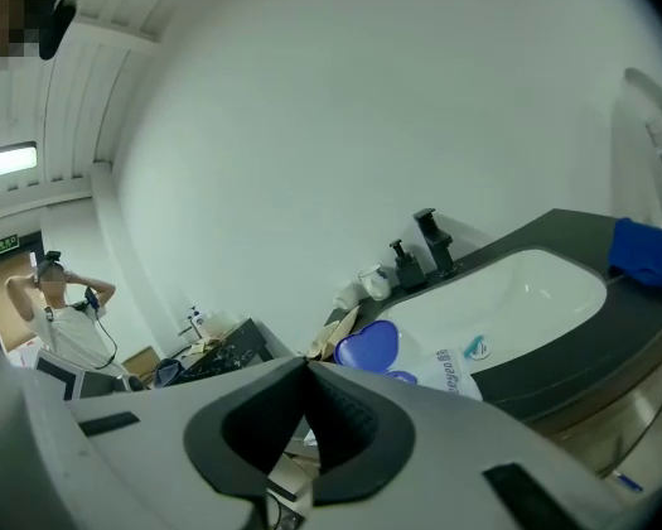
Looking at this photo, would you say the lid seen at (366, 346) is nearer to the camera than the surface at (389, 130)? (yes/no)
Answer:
yes
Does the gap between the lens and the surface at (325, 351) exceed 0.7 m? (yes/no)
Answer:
no
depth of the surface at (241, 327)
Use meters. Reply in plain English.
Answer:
From the lens, the surface at (241, 327) is about 0.768 m away.
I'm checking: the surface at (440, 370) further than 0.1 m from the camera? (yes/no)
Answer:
yes
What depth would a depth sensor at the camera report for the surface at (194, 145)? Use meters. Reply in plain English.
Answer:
In this image, the depth of the surface at (194, 145) is roughly 0.692 m.
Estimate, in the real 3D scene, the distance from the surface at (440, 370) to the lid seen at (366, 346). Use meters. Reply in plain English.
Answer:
The real-world distance between the surface at (440, 370) and the lid seen at (366, 346) is approximately 0.120 m.
